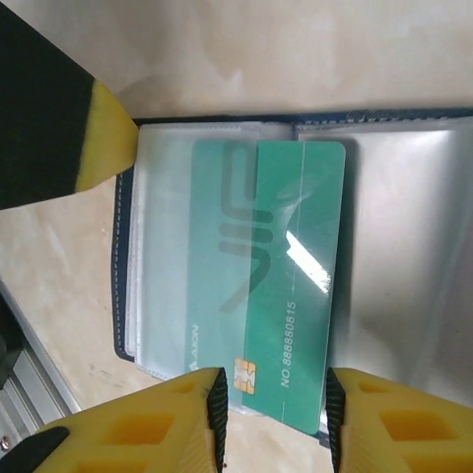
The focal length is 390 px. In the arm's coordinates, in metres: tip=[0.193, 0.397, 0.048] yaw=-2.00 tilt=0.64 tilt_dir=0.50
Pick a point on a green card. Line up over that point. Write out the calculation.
Green card: pixel (273, 296)
Going straight down, the gripper lands at: (319, 354)
Gap right in the picture ≈ -0.015 m
Gap up in the picture ≈ 0.016 m
Picture right, in the arm's axes = (cos(yaw), sin(yaw)) = (cos(-2.00), sin(-2.00)) = (-0.416, -0.909)
Picture up, in the arm's axes = (-sin(yaw), cos(yaw)) = (0.909, -0.416)
Move = gap right × picture right + gap up × picture up = -0.015 × (-0.416, -0.909) + 0.016 × (0.909, -0.416) = (0.021, 0.007) m
Target = tip + move = (0.193, 0.397) + (0.021, 0.007) = (0.214, 0.404) m
Length of the move = √(0.021² + 0.007²) = 0.022 m
Lined up before the move (within 0.02 m)? 0.022 ≥ 0.02, so no
